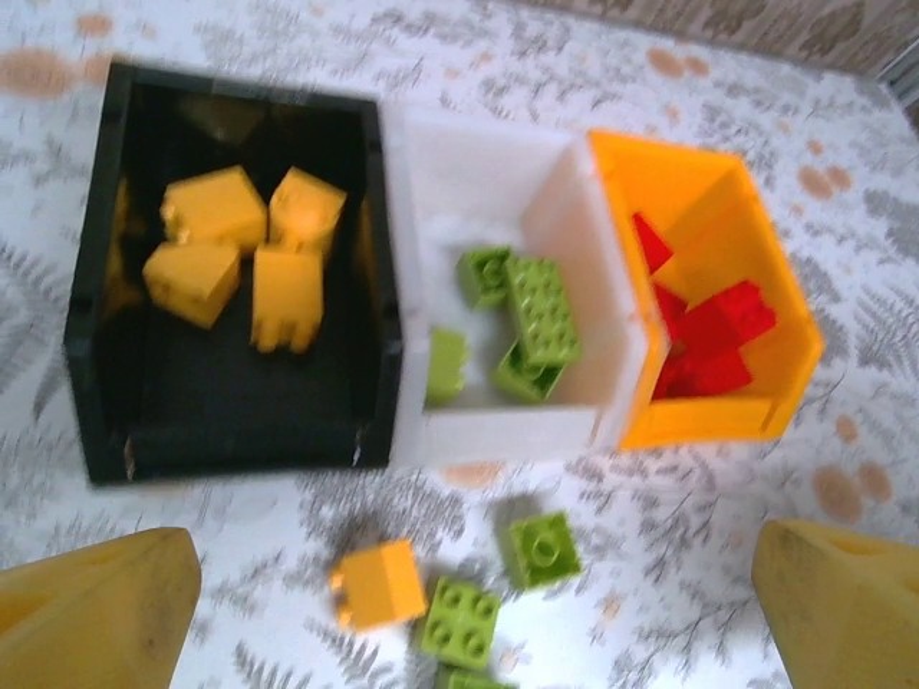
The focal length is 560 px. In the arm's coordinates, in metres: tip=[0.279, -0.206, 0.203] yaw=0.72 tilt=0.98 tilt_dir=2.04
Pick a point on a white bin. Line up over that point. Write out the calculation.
White bin: at (496, 431)
Spot straight below the gripper: (333, 604)
Error right in the picture ≈ 0.065 m
Error up in the picture ≈ 0.074 m
Picture right, in the arm's axes = (cos(yaw), sin(yaw)) = (cos(0.72), sin(0.72)) = (0.752, 0.659)
Picture up, in the arm's axes = (-sin(yaw), cos(yaw)) = (-0.659, 0.752)
Move = error right * picture right + error up * picture up = 0.065 * (0.752, 0.659) + 0.074 * (-0.659, 0.752) = (0.000, 0.098) m
New position = tip + move = (0.279, -0.206) + (0.000, 0.098) = (0.279, -0.108) m
Length of the move = sqrt(0.000^2 + 0.098^2) = 0.098 m
Lined up before moving (within 0.02 m)? 0.098 >= 0.02, so no
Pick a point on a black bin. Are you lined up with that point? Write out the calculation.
Black bin: at (94, 359)
Spot straight below the gripper: (333, 604)
Error right in the picture ≈ -0.099 m
Error up in the picture ≈ 0.075 m
Picture right, in the arm's axes = (cos(yaw), sin(yaw)) = (cos(0.72), sin(0.72)) = (0.752, 0.659)
Picture up, in the arm's axes = (-sin(yaw), cos(yaw)) = (-0.659, 0.752)
Move = error right * picture right + error up * picture up = -0.099 * (0.752, 0.659) + 0.075 * (-0.659, 0.752) = (-0.124, -0.009) m
New position = tip + move = (0.279, -0.206) + (-0.124, -0.009) = (0.155, -0.215) m
Length of the move = sqrt((-0.124)^2 + (-0.009)^2) = 0.124 m
Lined up (within 0.02 m)? 0.124 >= 0.02, so no
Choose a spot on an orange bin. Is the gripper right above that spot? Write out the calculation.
Orange bin: at (704, 419)
Spot straight below the gripper: (333, 604)
Error right in the picture ≈ 0.192 m
Error up in the picture ≈ 0.093 m
Picture right, in the arm's axes = (cos(yaw), sin(yaw)) = (cos(0.72), sin(0.72)) = (0.752, 0.659)
Picture up, in the arm's axes = (-sin(yaw), cos(yaw)) = (-0.659, 0.752)
Move = error right * picture right + error up * picture up = 0.192 * (0.752, 0.659) + 0.093 * (-0.659, 0.752) = (0.083, 0.196) m
New position = tip + move = (0.279, -0.206) + (0.083, 0.196) = (0.362, -0.010) m
Length of the move = sqrt(0.083^2 + 0.196^2) = 0.213 m
Lined up (within 0.02 m)? 0.213 >= 0.02, so no
